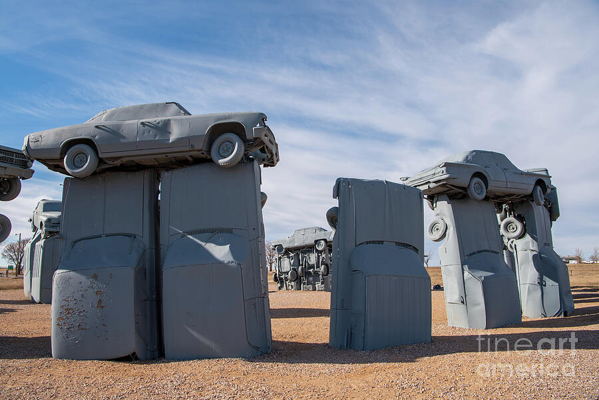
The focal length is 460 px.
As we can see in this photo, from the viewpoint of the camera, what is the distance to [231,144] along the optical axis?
25.9ft

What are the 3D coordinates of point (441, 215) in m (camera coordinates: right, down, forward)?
(3.72, 0.40, 11.99)

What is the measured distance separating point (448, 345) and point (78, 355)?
6.46 meters

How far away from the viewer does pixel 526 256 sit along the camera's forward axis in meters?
14.5

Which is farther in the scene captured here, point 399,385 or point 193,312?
point 193,312

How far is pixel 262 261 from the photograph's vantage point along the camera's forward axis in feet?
26.4

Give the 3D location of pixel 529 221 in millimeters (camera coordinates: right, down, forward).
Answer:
(7263, 673, 14484)

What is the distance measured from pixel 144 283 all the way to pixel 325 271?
17861 millimetres

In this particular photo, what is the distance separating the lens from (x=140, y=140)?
8008 mm

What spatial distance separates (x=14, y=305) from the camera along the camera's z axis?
17.6m

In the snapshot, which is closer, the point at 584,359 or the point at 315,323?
the point at 584,359

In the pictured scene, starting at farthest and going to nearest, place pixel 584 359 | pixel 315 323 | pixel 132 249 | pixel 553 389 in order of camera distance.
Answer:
pixel 315 323 → pixel 132 249 → pixel 584 359 → pixel 553 389

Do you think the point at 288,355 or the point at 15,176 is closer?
the point at 288,355

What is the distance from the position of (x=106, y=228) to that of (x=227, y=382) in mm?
3958

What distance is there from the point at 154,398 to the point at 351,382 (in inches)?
95.4

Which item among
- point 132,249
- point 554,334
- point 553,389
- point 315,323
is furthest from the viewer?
point 315,323

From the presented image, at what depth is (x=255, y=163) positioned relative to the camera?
26.8 feet

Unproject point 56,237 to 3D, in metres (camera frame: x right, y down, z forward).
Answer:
(-10.18, 1.59, 19.19)

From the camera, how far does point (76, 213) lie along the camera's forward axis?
8.41 meters

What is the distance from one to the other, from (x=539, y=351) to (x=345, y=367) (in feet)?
10.8

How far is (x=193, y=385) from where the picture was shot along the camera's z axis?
5.76 metres

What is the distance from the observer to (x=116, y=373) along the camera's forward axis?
21.2 ft

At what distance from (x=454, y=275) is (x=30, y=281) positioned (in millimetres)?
18212
